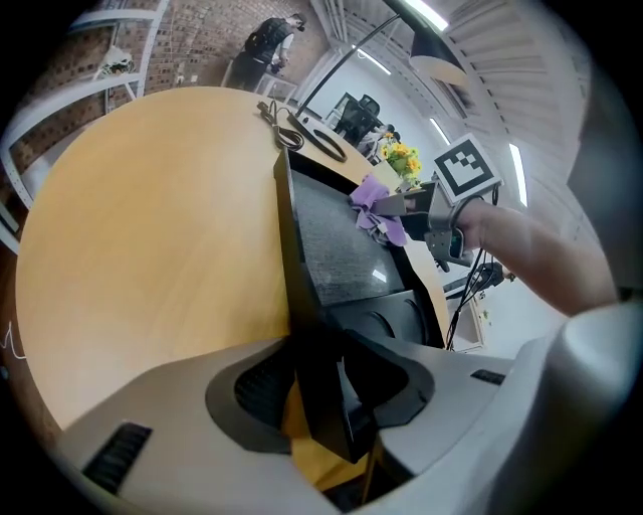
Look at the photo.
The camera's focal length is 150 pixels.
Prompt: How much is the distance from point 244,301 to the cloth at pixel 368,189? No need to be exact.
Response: around 25 cm

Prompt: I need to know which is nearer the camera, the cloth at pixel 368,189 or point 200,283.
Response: point 200,283

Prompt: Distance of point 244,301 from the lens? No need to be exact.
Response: around 10 cm

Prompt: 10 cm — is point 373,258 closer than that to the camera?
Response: no

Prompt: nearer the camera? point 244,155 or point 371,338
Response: point 371,338

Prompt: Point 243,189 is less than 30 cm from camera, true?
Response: yes

